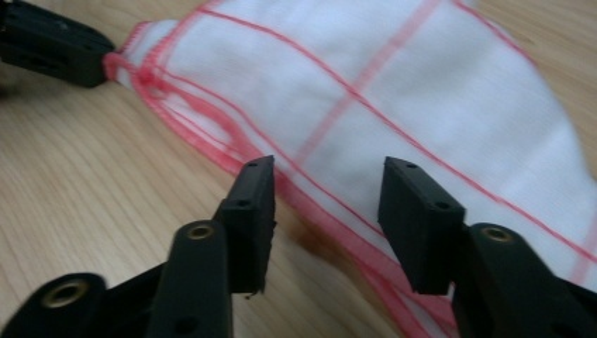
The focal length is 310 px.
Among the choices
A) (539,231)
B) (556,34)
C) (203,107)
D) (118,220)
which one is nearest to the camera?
(539,231)

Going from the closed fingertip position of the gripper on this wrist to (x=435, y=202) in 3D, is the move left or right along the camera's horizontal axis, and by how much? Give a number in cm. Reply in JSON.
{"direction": "right", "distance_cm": 2.3}

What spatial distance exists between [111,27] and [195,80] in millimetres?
90

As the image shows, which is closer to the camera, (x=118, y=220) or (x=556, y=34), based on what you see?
(x=118, y=220)

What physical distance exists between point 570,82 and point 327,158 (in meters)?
0.15

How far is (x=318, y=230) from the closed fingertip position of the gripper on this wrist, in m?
0.02

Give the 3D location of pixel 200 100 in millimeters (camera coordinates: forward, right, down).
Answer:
(145, -46, -33)

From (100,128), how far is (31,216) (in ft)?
0.15

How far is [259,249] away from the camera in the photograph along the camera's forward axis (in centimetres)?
7.1

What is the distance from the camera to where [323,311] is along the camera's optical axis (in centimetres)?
10.7

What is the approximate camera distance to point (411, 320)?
3.89 inches

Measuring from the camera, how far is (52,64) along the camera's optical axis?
0.15 meters

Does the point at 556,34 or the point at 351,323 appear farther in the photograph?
the point at 556,34

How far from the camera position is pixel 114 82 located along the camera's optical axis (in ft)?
0.54

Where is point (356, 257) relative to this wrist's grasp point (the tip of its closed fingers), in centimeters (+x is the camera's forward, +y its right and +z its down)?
(0.4, 1.4, 2.5)

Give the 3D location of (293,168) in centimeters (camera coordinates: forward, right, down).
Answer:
(12.1, -0.1, -0.1)

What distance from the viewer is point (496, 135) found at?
11.8 centimetres

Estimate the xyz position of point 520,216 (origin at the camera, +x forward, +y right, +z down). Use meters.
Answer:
(0.103, 0.076, 0.016)

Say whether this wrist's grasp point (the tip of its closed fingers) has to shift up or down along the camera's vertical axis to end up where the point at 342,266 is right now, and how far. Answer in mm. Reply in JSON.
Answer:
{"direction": "down", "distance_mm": 28}

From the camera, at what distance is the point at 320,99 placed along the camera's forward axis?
5.41 inches

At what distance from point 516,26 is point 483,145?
0.12 metres

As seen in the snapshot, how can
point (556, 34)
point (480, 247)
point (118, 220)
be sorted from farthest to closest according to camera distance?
1. point (556, 34)
2. point (118, 220)
3. point (480, 247)

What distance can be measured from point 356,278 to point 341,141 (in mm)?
52

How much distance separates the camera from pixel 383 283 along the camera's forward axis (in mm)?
111

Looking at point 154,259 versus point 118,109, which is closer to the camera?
point 154,259

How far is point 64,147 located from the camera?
14.2 centimetres
